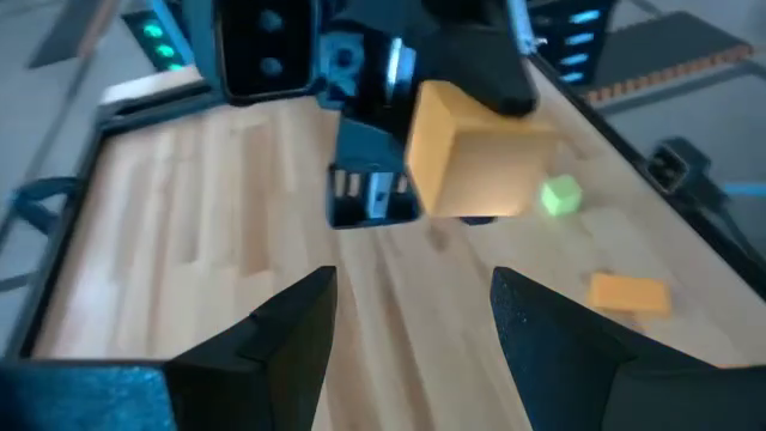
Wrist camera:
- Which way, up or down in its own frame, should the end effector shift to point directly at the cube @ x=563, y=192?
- down
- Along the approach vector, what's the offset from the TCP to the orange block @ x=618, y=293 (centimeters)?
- 21.9 cm
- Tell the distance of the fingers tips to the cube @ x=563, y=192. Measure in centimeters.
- 36.7 cm
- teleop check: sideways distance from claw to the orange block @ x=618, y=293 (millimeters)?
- right by 207 mm
